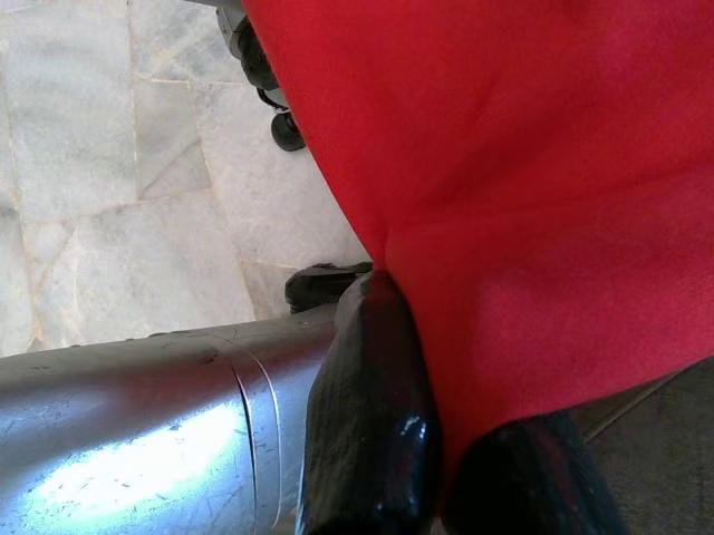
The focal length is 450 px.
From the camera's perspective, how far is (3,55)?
843 mm

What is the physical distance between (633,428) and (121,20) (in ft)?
3.154

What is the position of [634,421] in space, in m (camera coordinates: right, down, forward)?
(0.181, 0.103, 0.284)

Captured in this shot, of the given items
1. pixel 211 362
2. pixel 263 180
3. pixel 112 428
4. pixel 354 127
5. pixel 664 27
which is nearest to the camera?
pixel 664 27

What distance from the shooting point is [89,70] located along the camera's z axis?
2.661 feet

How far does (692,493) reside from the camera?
0.255 m

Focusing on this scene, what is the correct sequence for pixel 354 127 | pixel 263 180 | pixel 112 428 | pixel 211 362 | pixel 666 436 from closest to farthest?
pixel 354 127
pixel 112 428
pixel 211 362
pixel 666 436
pixel 263 180

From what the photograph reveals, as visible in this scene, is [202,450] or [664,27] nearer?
[664,27]

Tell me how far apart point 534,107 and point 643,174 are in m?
0.022

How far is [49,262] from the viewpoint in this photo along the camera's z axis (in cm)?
81.5

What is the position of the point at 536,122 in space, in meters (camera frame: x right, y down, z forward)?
(0.032, -0.025, 0.078)

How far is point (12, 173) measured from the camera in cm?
83.4

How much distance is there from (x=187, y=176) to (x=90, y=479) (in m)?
0.714

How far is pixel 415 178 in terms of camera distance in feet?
0.286

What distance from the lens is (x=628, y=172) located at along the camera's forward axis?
69mm

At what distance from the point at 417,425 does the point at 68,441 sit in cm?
12.3

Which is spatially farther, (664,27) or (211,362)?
(211,362)

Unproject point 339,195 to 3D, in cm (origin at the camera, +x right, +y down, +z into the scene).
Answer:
(-0.3, -1.5, 9.9)

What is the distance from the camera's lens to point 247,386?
173mm

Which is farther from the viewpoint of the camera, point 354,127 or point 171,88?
point 171,88

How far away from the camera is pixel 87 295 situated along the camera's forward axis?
0.799 meters

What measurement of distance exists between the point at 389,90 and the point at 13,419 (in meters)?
0.138

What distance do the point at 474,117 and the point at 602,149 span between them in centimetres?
2.4
